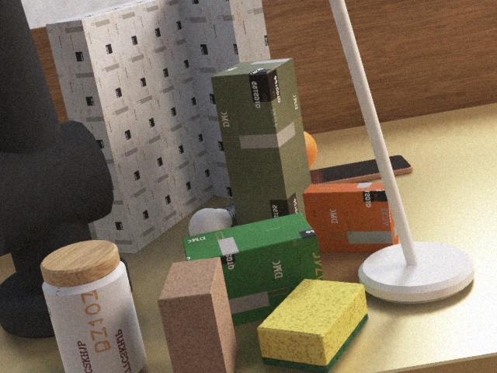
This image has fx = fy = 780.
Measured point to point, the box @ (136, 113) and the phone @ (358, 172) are 32.5 cm apart.
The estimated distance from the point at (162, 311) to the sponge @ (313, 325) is 12.4 cm.
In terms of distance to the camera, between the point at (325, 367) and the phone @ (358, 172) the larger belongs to the phone @ (358, 172).
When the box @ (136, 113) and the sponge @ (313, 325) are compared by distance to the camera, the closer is the sponge.
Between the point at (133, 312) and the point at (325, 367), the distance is 17.0 cm.
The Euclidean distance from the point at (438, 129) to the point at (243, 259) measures 63.4 cm.
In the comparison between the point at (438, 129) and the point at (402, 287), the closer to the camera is the point at (402, 287).
